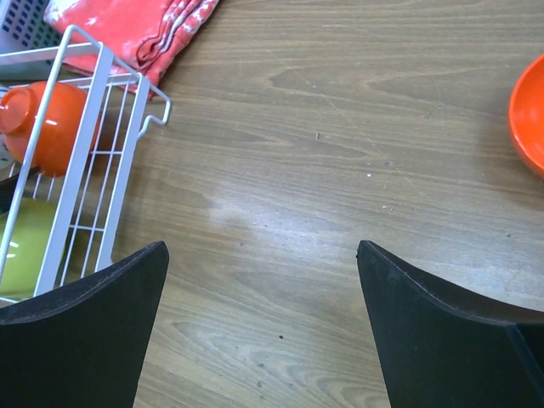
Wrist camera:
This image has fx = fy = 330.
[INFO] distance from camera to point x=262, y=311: 0.315 m
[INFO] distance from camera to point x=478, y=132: 0.286 m
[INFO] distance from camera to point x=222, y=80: 0.390 m
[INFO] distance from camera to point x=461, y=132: 0.291 m
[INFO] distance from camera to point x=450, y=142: 0.292 m
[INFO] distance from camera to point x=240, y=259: 0.334 m
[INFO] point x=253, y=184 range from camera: 0.347 m
